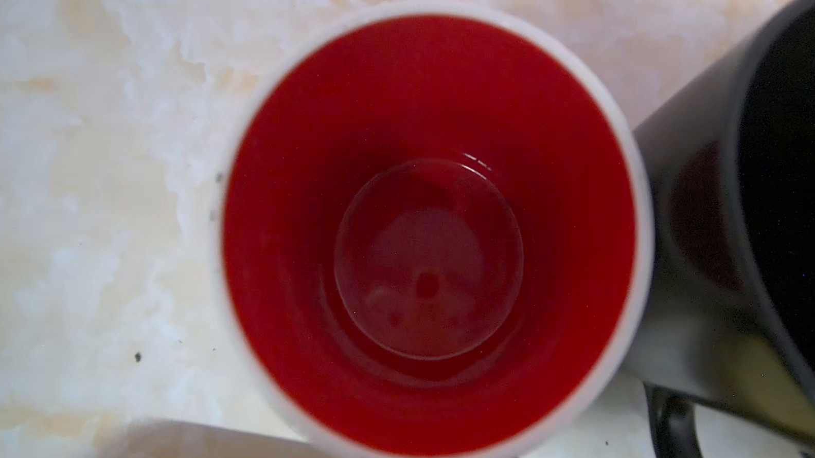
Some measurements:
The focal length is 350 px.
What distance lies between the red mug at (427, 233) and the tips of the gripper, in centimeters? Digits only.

6.3

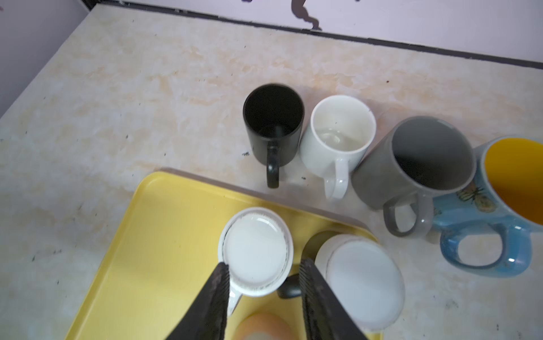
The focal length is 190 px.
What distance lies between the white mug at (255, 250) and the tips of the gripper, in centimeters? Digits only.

11.4

